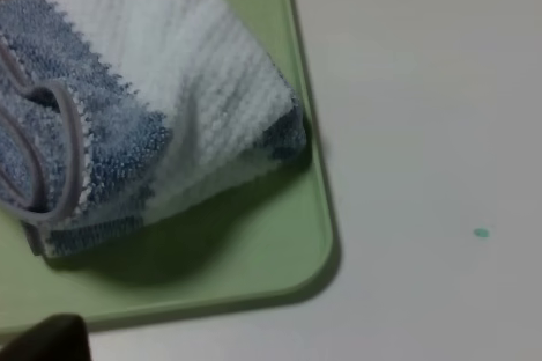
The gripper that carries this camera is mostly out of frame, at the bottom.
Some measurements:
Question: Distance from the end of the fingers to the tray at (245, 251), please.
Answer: 282 millimetres.

